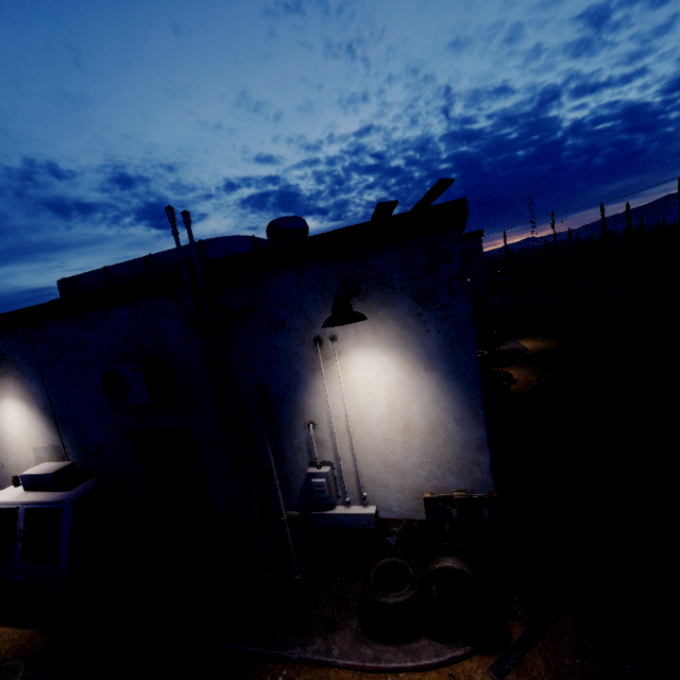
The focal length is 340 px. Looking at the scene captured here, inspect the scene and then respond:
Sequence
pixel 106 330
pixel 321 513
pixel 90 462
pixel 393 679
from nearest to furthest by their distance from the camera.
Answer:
pixel 393 679
pixel 321 513
pixel 106 330
pixel 90 462

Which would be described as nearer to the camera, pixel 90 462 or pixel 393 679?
pixel 393 679

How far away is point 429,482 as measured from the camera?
154 inches

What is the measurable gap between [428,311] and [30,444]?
676 cm

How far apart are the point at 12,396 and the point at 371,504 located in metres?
6.03

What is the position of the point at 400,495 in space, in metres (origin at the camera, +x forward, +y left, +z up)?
(4.03, -0.71, -1.84)

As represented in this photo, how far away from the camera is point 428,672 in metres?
3.22

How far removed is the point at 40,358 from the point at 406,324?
18.3 ft

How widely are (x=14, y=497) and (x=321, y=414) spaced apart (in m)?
5.03

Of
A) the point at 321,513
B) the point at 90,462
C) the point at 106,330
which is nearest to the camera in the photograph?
the point at 321,513

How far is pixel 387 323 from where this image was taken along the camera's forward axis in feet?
12.2

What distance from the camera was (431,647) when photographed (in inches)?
133

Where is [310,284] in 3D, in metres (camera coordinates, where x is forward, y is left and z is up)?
(3.87, 0.33, 0.64)

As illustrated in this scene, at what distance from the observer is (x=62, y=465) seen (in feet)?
17.2

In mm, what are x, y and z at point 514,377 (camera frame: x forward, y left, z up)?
(10805, -5554, -1199)

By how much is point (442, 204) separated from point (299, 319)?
1946 millimetres

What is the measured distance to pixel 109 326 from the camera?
4.77m

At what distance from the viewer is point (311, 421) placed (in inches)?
164

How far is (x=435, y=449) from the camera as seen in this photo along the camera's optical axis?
382 cm

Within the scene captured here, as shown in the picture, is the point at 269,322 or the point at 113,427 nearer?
the point at 269,322

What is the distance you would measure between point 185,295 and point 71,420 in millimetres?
3011

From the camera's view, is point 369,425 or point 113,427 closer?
point 369,425

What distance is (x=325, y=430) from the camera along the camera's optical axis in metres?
4.14
